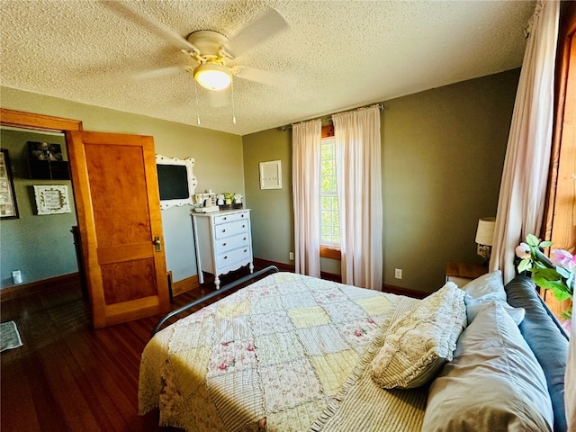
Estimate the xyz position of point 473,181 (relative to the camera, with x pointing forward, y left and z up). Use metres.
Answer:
(2.28, -1.87, 0.35)

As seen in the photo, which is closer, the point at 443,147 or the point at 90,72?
the point at 90,72

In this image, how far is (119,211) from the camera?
2.45m

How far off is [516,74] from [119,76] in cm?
347

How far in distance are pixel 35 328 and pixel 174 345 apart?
2.44 m

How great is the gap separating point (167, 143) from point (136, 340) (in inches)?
94.1

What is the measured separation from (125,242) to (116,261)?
0.22 metres

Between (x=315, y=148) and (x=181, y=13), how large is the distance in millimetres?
2158

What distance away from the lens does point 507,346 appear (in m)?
0.76

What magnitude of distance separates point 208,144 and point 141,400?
3168 mm

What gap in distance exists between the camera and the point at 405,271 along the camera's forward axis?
2.77 metres

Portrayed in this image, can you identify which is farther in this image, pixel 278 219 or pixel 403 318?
pixel 278 219

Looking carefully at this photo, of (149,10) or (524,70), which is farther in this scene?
(524,70)

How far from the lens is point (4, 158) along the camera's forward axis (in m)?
3.26

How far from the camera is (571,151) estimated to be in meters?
1.27

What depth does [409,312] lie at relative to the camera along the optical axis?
121 cm

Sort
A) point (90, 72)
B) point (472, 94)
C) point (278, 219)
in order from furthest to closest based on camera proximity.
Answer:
point (278, 219) → point (472, 94) → point (90, 72)

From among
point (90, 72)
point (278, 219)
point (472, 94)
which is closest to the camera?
point (90, 72)

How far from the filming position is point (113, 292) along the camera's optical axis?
8.13 ft

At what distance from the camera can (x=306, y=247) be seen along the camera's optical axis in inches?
135

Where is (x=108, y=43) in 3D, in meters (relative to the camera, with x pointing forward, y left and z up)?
(1.48, 1.18, 1.13)

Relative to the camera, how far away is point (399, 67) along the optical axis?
1.91 metres

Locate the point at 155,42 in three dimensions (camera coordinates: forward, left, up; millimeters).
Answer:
(1486, 874, 1141)
